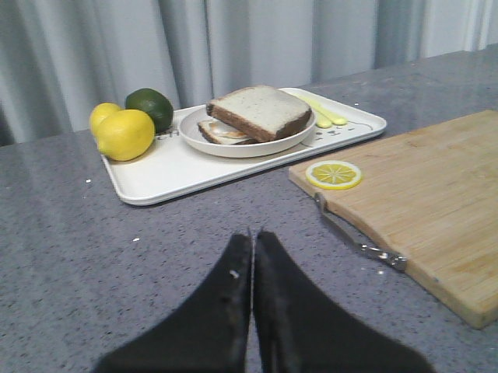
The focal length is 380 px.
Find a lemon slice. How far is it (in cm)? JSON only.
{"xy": [334, 174], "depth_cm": 40.7}
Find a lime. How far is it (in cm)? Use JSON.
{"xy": [149, 107], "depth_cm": 56.1}
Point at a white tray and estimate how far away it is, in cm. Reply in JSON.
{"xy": [156, 176], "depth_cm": 47.1}
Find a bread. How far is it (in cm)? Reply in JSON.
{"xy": [260, 110], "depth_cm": 51.6}
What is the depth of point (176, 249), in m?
0.34
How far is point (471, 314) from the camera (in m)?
0.25
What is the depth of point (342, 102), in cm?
68.0
